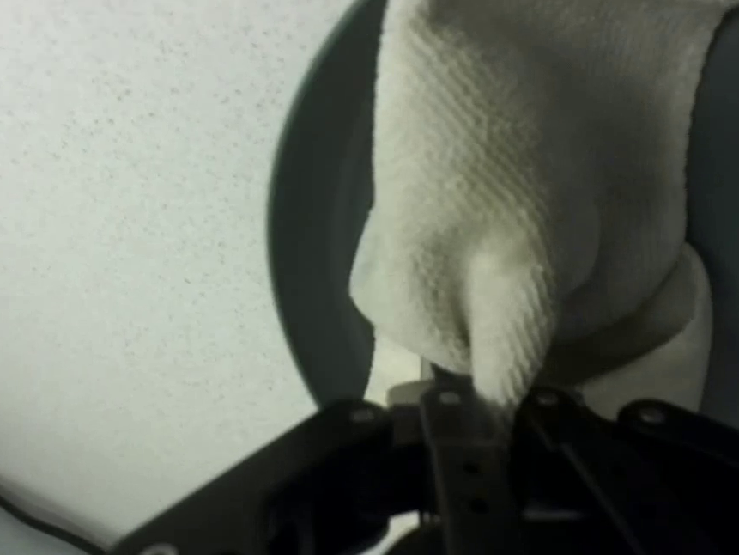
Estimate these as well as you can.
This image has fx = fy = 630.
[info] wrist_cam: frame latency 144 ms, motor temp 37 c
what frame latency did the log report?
the log reported a frame latency of 144 ms.

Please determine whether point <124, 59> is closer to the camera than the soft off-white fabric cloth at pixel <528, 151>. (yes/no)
No

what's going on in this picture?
a black gripper is pinching a pale, textured cloth over a dark round dish on a white speckled surface.

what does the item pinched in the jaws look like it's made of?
it looks like a soft, ribbed fabric, maybe terry or microfiber.

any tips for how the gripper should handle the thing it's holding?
pinch a fold of it firmly and lift slowly, since it's soft and will droop.

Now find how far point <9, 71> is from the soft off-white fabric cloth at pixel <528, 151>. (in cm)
26 cm

